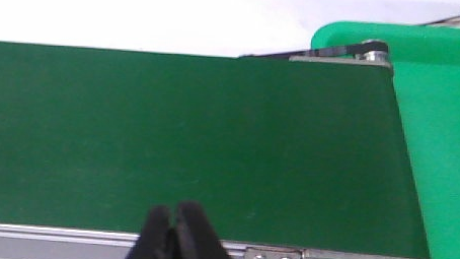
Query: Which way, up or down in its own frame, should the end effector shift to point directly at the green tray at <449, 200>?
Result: Down
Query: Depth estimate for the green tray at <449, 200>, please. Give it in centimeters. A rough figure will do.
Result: About 39 centimetres
